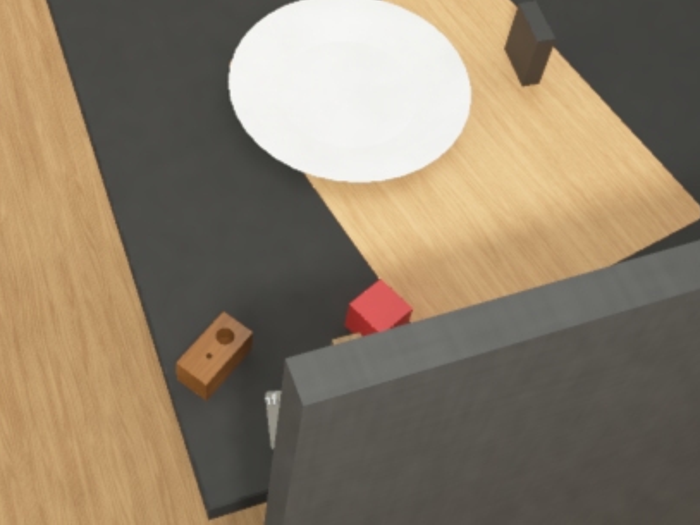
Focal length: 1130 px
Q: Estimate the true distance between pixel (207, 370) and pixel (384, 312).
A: 16.5 cm
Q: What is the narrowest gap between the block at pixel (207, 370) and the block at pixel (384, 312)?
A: 8.9 cm
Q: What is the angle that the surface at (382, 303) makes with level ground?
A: 0 degrees
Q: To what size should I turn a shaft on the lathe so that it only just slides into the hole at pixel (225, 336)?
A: 1.7 cm
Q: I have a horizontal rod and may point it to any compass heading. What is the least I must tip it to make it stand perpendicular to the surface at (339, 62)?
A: 90 degrees
